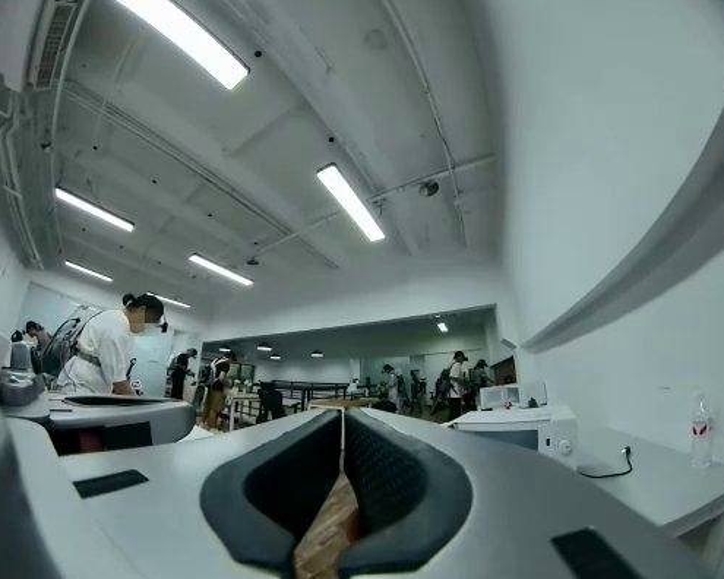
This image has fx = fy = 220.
The picture puts the microwave at (519,429) at a depth of 2 ft.
Ranking point (410,370) and point (457,262) by depth, the farther comes out as point (410,370).
Seen from the camera, point (345,171) lies at a depth of 8 ft.
The direct distance between the microwave at (519,429) and point (471,218) works out to 9 ft.
In camera coordinates, point (258,218) has a depth of 10 ft.
Looking through the camera, point (372,155) is about 7 ft away.
From the lens, point (208,189) is about 8 ft away.
